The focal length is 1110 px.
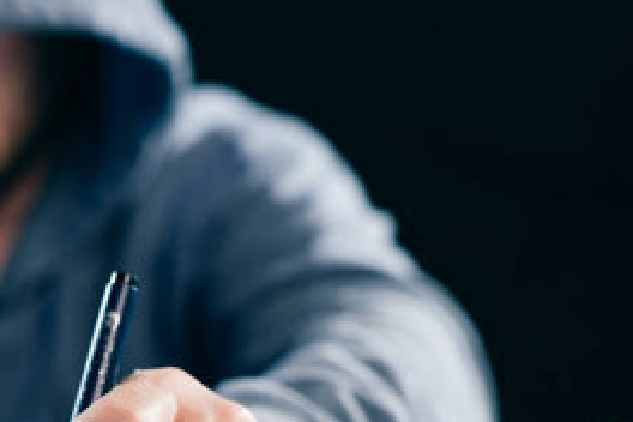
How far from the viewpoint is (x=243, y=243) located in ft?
4.78

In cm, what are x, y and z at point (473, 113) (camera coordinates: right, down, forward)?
(25, -15, 180)

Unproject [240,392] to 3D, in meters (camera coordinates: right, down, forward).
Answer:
(-0.05, 0.13, 0.79)

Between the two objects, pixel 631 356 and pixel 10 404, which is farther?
pixel 631 356

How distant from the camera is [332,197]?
1555 mm

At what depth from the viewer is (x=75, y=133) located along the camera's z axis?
1533mm

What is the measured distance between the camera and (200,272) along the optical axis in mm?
1494

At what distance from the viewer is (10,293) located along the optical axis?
4.68ft

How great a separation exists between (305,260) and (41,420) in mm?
407

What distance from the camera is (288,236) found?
4.71ft

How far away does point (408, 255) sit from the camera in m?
1.81

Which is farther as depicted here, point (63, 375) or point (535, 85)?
point (535, 85)

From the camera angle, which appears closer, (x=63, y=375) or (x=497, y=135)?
(x=63, y=375)

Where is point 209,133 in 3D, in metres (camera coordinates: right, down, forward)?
(-0.15, -0.11, 1.59)

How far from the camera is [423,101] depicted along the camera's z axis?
5.97 ft

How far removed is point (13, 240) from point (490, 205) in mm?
755

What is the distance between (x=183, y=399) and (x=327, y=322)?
604 mm

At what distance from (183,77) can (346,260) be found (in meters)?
0.32

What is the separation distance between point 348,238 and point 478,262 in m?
0.43

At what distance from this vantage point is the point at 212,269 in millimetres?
1483

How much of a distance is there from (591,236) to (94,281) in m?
0.80
